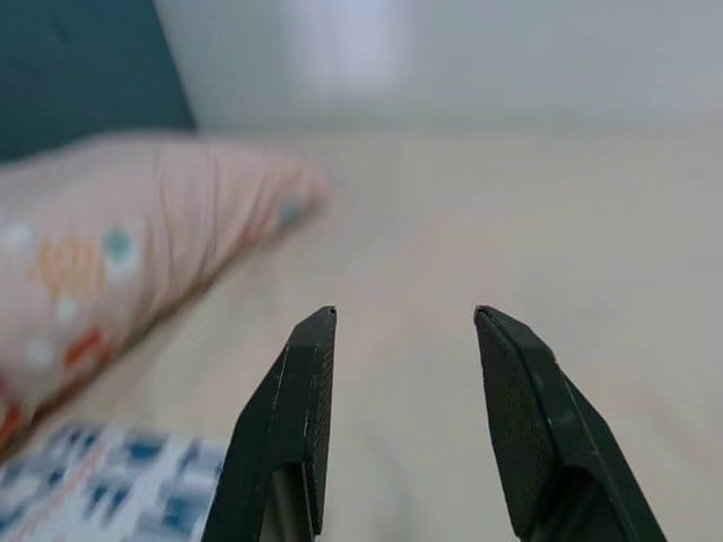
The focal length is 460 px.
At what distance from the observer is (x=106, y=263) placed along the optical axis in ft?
1.34

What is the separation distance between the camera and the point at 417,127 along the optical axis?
0.85m

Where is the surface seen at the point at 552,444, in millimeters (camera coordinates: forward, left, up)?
(69, -29, -27)

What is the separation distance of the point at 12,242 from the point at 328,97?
641 mm

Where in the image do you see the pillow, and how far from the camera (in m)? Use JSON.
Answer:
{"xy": [101, 237], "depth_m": 0.415}

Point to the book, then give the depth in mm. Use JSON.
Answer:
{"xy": [101, 473], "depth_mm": 321}

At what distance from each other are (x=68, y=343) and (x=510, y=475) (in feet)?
1.31

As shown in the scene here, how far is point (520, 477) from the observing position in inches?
3.15

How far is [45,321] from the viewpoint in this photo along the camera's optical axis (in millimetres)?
363

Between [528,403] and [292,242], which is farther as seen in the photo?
[292,242]

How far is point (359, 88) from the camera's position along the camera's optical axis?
2.848ft

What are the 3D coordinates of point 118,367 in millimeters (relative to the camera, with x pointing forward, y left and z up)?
(435, 233, -95)

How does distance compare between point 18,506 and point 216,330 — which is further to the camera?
point 216,330

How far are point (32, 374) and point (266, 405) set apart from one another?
375mm

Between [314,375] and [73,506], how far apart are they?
1.045ft

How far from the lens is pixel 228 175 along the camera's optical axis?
0.53 meters

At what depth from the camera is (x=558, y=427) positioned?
7.0cm

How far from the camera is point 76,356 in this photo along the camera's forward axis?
15.22 inches

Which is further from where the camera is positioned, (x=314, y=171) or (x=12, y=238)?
(x=314, y=171)
